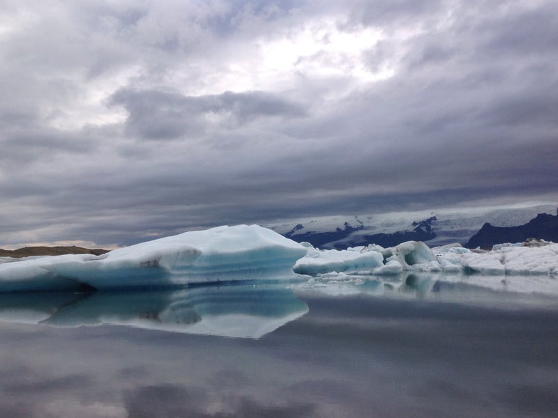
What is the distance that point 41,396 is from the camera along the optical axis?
403 centimetres

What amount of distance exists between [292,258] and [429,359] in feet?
39.5

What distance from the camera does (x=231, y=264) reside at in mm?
16019

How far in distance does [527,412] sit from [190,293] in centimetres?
1099

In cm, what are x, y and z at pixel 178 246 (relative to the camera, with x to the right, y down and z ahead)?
(-289, 107, 1389)

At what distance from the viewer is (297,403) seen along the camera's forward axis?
148 inches

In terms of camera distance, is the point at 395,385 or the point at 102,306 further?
the point at 102,306

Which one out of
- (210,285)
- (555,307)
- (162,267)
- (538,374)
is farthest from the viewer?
(210,285)

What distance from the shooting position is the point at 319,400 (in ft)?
12.5

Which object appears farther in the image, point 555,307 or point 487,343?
point 555,307

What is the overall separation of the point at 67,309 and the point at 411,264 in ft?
72.8

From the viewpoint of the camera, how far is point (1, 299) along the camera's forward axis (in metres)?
13.7

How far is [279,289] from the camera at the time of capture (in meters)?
15.0

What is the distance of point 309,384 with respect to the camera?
4.26m

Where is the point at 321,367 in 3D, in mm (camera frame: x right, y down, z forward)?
(426, 1582, 4825)

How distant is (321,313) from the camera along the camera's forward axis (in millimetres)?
8866

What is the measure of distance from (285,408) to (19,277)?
42.5 ft

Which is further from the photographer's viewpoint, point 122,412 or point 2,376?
point 2,376

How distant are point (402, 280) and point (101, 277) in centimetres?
1168

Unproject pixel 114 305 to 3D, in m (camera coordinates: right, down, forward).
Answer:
(-3.80, 2.22, 11.22)

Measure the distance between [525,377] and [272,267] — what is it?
1307 centimetres

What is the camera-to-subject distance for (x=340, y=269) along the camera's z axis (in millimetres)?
22958

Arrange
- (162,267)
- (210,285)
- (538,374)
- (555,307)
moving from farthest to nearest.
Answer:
(210,285) → (162,267) → (555,307) → (538,374)
